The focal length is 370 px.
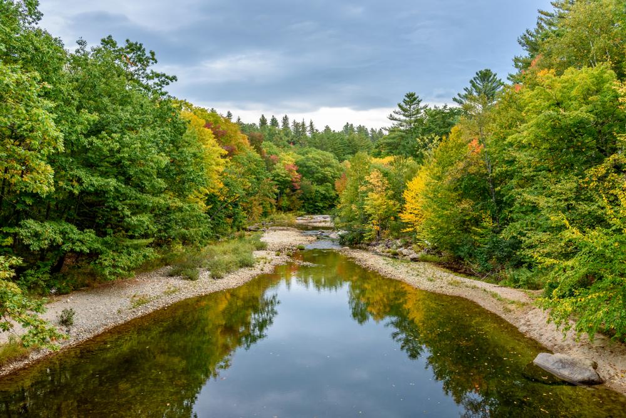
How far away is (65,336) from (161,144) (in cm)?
1368

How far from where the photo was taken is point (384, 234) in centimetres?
3925

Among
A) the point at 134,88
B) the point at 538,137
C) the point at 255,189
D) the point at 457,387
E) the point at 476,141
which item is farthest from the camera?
the point at 255,189

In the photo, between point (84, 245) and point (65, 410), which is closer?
point (65, 410)

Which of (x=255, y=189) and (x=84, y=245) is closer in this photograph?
(x=84, y=245)

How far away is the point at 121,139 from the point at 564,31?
93.8ft

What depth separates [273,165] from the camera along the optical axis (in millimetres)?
67688

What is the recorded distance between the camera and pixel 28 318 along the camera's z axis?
6.84 m

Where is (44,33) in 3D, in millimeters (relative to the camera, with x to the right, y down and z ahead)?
(-12538, -8188, 17312)

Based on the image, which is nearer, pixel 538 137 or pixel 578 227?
pixel 578 227

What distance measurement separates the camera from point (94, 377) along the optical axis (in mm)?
11414

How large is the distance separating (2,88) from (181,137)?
53.9ft

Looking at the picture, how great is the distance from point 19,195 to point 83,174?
233cm

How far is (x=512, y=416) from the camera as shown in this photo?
32.2 feet

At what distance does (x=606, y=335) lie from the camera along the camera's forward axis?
42.2 feet

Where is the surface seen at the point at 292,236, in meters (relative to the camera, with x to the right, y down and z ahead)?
(-2.52, 3.37, 45.97)

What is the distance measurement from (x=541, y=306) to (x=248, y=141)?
4983 centimetres

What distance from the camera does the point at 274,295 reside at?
2181cm

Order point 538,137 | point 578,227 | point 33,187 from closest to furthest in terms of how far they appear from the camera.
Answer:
1. point 33,187
2. point 578,227
3. point 538,137

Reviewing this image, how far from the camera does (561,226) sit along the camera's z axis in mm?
14969

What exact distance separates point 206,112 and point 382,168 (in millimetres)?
22272

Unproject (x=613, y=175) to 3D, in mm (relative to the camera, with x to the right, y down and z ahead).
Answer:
(10385, -1159, 12844)

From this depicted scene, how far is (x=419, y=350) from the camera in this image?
14.4 metres
